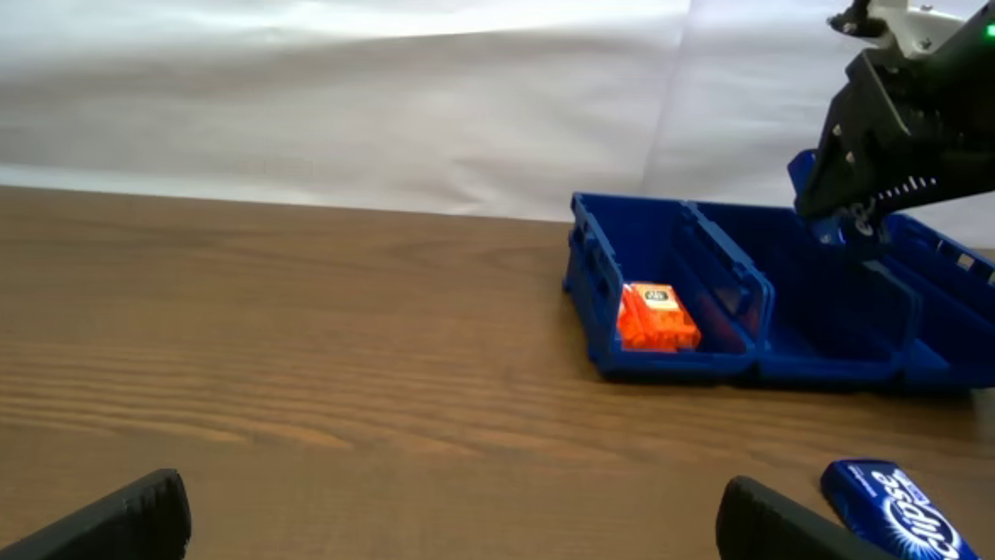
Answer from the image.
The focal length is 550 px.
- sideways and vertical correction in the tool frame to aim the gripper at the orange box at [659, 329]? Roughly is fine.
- Right: 132 millimeters, down: 108 millimeters
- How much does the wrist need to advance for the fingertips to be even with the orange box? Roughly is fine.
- 267 millimeters
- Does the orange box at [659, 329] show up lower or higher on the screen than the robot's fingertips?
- Higher
